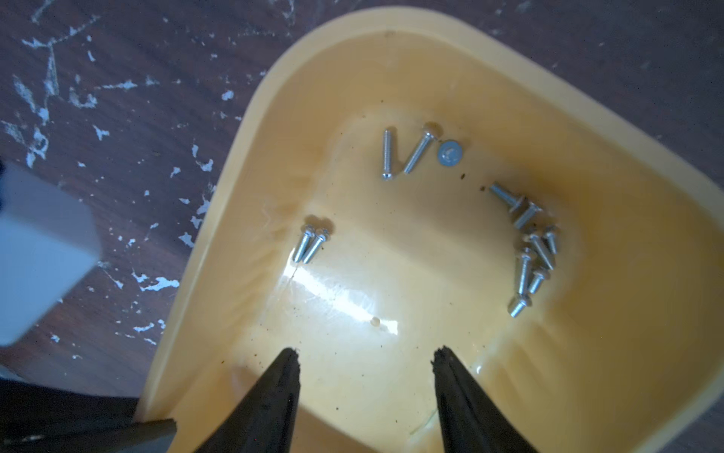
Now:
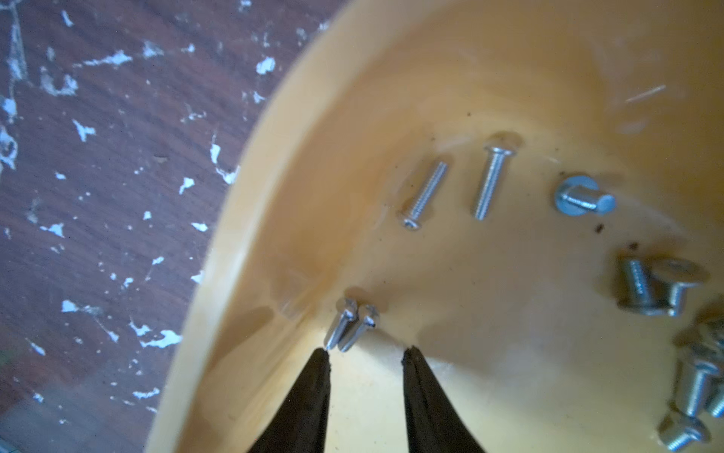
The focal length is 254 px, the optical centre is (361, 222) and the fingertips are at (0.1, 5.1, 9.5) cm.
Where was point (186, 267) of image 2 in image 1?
[175, 229]
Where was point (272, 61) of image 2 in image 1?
[231, 92]
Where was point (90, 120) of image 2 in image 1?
[105, 125]
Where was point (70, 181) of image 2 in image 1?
[89, 168]
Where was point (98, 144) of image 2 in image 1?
[111, 142]
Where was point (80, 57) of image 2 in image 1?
[100, 82]
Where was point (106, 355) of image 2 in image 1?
[113, 299]
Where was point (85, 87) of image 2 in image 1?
[102, 103]
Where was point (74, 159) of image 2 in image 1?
[92, 152]
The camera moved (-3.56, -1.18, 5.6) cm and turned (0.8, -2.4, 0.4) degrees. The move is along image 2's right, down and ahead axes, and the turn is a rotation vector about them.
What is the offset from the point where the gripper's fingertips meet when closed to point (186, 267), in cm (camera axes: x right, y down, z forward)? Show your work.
In image 1: (175, 229)
Lens distortion: small
Without the rotation = (175, 229) rotated by (-0.8, 2.4, -0.4) degrees = (191, 234)
Disparity in y = 234 - 267 = -33 px
Pixels from centre = 234 - 222 = 12 px
Depth = (focal length * move down - pixels from centre * move ahead) / disparity = (254 * (-1.18) - 12 * 5.6) / (-33) = (-299.72 - 67.2) / (-33) = -366.92 / (-33) = 11.1 cm
Right of the camera ~ -7.6 cm
Down from the camera ~ 1.8 cm
From the fingertips = (right, down, depth) - fingertips = (-7.6, 1.8, 11.1) - (0.1, 5.1, 9.5) = (-7.7, -3.3, 1.6) cm
Between the fingers? no
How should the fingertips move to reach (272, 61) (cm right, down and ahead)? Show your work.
In image 1: (231, 92)
Lens distortion: small
Without the rotation = (231, 92) rotated by (-0.8, 2.4, -0.4) degrees = (244, 100)
Disparity in y = 100 - 61 = 39 px
Pixels from centre = 100 - 222 = -122 px
Depth = (focal length * move down - pixels from centre * move ahead) / disparity = (254 * (-1.18) - (-122) * 5.6) / 39 = (-299.72 - (-683.2)) / 39 = 383.48 / 39 = 9.8 cm
Right of the camera ~ -3.4 cm
Down from the camera ~ -5.8 cm
From the fingertips = (right, down, depth) - fingertips = (-3.4, -5.8, 9.8) - (0.1, 5.1, 9.5) = (-3.5, -10.9, 0.3) cm
Between the fingers? no
